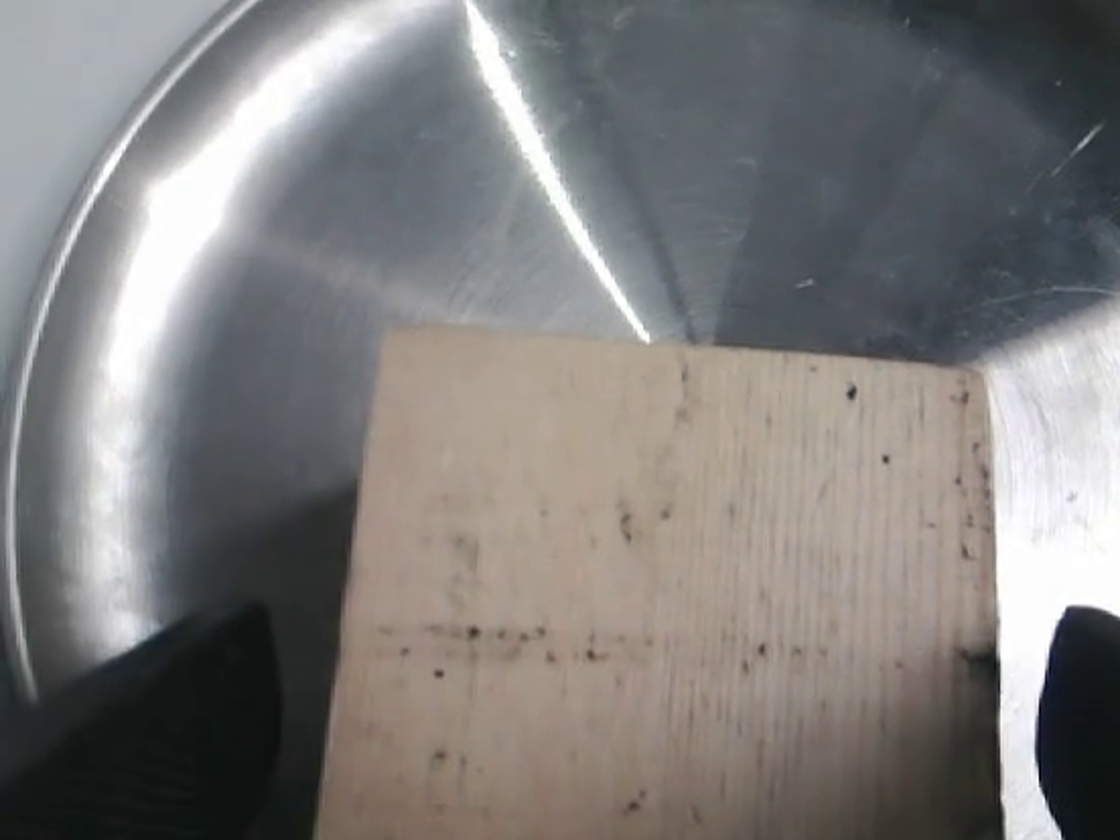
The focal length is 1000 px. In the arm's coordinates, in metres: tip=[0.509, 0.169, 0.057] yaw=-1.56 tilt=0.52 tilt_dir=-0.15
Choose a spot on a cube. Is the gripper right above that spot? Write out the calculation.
Cube: pixel (670, 672)
Spot straight below the gripper: (660, 727)
Offset right in the picture ~ 0.000 m
Offset up in the picture ~ 0.007 m
Picture right, in the arm's axes = (cos(yaw), sin(yaw)) = (cos(-1.56), sin(-1.56)) = (0.011, -1.000)
Picture up, in the arm's axes = (-sin(yaw), cos(yaw)) = (1.000, 0.011)
Move = offset right * picture right + offset up * picture up = 0.000 * (0.011, -1.000) + 0.007 * (1.000, 0.011) = (0.007, 0.000) m
Target = tip + move = (0.509, 0.169) + (0.007, 0.000) = (0.516, 0.169) m
Length of the move = sqrt(0.007**2 + 0.000**2) = 0.007 m
Lined up (within 0.02 m)? 0.007 < 0.02, so yes
